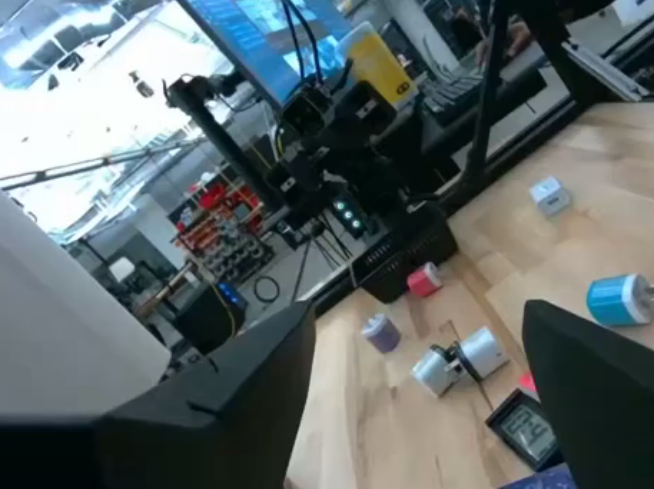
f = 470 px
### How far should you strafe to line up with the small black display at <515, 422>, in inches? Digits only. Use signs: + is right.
3.1

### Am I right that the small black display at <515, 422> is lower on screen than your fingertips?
yes

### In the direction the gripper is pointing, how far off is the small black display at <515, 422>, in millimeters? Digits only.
149

